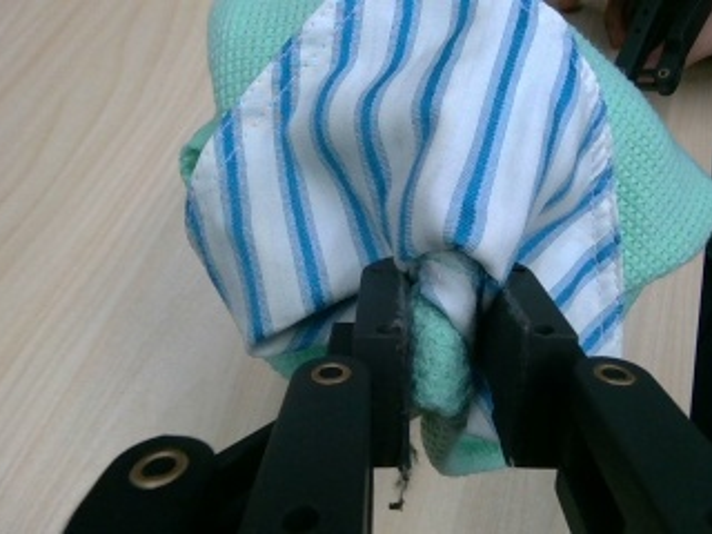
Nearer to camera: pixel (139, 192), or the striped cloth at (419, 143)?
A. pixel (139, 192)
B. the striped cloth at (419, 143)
B
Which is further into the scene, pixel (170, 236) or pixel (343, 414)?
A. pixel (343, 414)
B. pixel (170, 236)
B
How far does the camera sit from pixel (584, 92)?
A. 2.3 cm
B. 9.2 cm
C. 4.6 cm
B
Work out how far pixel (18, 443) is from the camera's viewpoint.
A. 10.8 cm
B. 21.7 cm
B
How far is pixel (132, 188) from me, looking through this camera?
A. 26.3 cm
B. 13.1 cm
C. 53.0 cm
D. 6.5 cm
A
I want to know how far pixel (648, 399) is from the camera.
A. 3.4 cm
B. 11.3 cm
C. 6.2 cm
C
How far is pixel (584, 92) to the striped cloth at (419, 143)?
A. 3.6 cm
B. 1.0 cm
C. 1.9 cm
A
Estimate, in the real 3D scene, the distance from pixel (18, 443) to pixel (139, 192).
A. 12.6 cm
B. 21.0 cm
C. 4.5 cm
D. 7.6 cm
A
